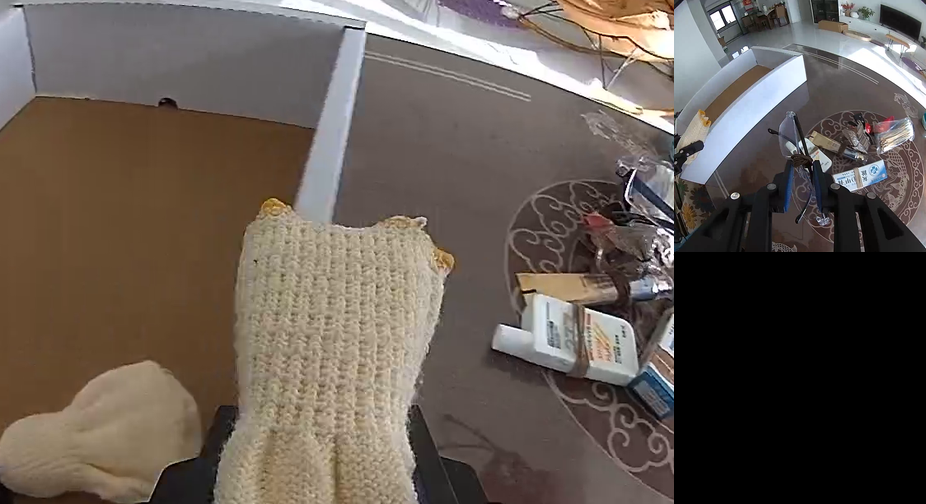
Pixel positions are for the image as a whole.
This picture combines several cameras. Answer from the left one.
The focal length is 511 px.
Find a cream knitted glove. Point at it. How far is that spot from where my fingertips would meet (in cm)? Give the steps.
Where the fingertips would meet: pixel (316, 423), depth ≈ 13.1 cm
Cream knitted glove: pixel (326, 380), depth ≈ 10.2 cm
Ahead = object depth − fingertip depth = 10.2 − 13.1 = -2.9 cm
Right of the fingertips ≈ 0.2 cm
Down from the fingertips ≈ -1.7 cm
Straight-line distance = √(ahead² + right² + down²) = √((-2.9)² + 0.2² + (-1.7)²) = 3.4 cm
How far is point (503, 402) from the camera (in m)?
0.286
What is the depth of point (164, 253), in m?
0.311
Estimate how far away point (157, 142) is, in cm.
38.0
